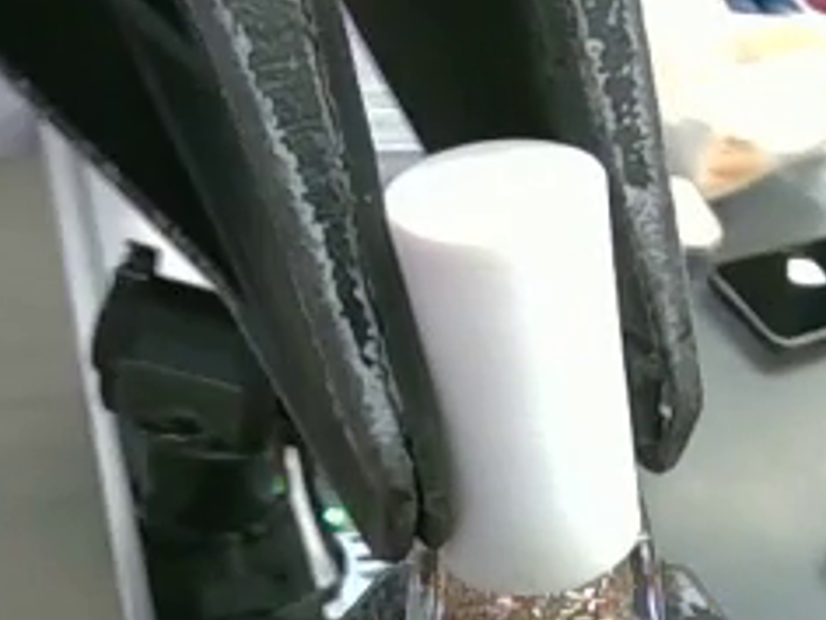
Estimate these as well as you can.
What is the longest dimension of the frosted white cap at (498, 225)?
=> around 3.3 centimeters
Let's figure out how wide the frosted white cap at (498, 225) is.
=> Roughly 1.4 centimeters.
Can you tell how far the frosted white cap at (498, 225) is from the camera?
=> Its depth is about 8.8 centimeters.
